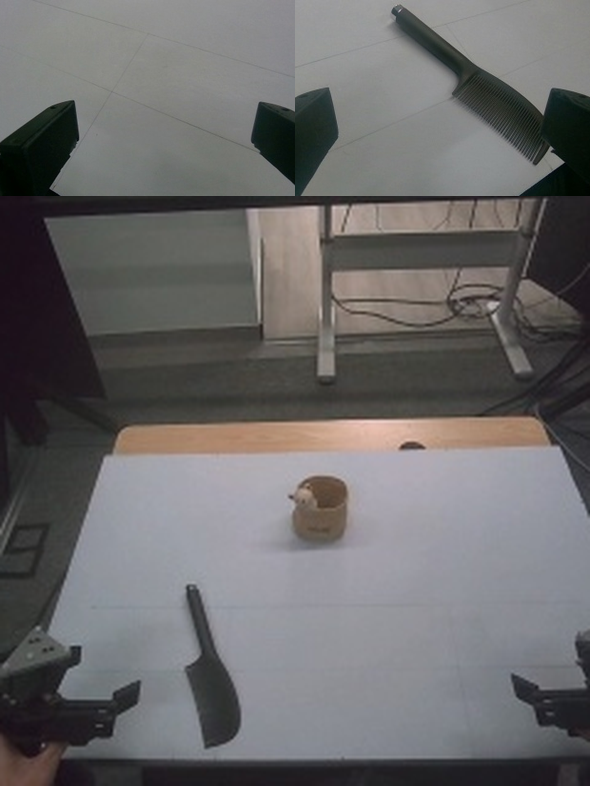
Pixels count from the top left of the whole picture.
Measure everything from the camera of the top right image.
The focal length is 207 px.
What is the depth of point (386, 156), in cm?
17.7
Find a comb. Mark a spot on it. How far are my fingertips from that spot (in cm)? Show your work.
Where the fingertips would meet: pixel (434, 105), depth ≈ 10.8 cm
Comb: pixel (480, 81), depth ≈ 21.8 cm
Ahead = object depth - fingertip depth = 21.8 - 10.8 = 11.0 cm
Right of the fingertips ≈ 5.4 cm
Down from the fingertips ≈ -3.0 cm
Distance = sqrt(ahead^2 + right^2 + down^2) = sqrt(11.0^2 + 5.4^2 + (-3.0)^2) = 12.6 cm
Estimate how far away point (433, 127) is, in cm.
19.5
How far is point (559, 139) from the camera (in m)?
0.078
